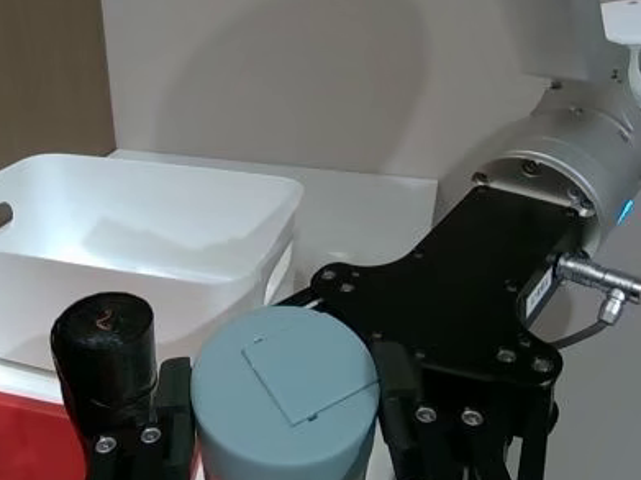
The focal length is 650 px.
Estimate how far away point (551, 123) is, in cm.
27.6
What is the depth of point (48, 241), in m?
0.67
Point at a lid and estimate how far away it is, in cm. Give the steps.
Location: (281, 390)
Endpoints: (195, 413), (377, 403)
Apparent size = sqrt((377 - 195)**2 + (413 - 403)**2) = 182 px
True size ~ 4.6 cm
Depth = focal length * true size / apparent size = 650 * 4.6 / 182 = 16.4 cm
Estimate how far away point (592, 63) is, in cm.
24.9
